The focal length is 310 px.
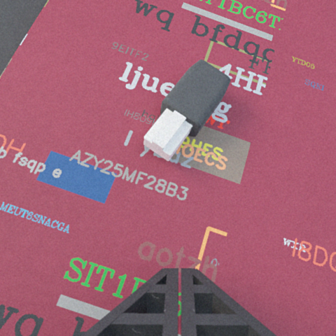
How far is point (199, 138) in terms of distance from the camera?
123 mm

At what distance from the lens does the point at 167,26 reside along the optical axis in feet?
0.454

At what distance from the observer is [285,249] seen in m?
0.113

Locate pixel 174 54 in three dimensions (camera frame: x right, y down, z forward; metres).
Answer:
(0.003, -0.050, 0.134)

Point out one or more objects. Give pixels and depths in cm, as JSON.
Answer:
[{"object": "book", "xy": [123, 212], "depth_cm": 11.1}, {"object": "plug", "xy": [187, 108], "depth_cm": 11.2}]

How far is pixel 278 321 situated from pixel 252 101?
0.281ft

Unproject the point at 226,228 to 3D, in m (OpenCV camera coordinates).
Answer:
(0.022, 0.022, 0.113)

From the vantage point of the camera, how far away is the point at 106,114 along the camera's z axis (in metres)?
0.122

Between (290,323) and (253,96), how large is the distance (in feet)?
0.293

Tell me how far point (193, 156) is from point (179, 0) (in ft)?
0.256

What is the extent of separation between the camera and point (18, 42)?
145 mm

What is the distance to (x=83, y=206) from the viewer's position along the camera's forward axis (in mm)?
110

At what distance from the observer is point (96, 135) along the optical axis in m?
0.119

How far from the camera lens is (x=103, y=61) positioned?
129 mm
